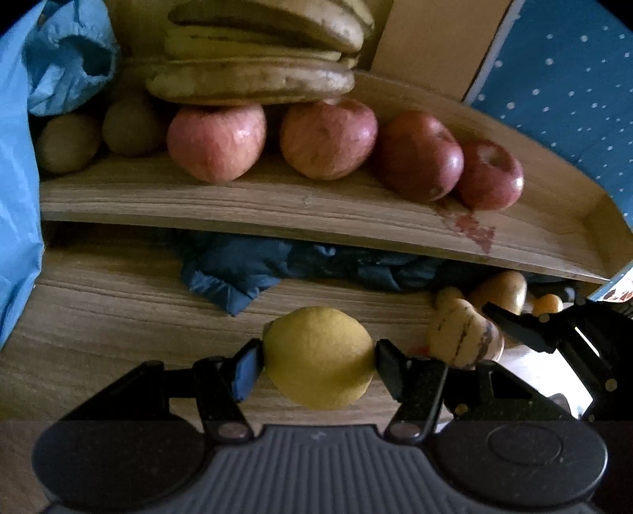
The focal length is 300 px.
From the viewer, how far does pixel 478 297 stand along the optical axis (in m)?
0.221

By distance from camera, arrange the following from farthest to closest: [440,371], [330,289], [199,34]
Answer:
[330,289] → [199,34] → [440,371]

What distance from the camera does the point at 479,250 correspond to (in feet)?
0.669

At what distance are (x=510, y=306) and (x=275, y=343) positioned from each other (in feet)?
0.645

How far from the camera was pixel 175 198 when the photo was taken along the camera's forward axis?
0.553 ft

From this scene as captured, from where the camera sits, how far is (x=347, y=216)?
19.0cm

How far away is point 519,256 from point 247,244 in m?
0.224

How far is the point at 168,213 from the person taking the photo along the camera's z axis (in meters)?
0.164

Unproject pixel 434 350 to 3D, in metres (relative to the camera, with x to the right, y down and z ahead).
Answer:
(0.070, 0.048, 0.164)

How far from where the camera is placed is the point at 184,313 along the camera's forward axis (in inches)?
7.77

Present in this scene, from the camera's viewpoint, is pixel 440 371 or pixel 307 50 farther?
pixel 307 50

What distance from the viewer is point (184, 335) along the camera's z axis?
0.617 ft

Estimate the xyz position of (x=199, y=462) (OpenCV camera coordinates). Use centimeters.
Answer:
(-2.4, 3.9, 4.7)

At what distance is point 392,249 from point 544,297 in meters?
0.200

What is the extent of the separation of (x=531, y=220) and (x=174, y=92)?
335 millimetres

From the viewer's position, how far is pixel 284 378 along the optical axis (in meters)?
0.134

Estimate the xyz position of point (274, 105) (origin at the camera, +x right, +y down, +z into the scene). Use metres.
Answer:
(-0.029, -0.109, 0.169)

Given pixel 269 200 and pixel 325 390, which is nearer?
pixel 325 390

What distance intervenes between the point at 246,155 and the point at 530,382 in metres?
0.316

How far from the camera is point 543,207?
0.272 metres

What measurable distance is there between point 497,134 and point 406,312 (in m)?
0.190

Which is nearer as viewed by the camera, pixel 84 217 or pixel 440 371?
pixel 440 371

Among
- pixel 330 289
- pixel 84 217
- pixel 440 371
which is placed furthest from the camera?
pixel 330 289
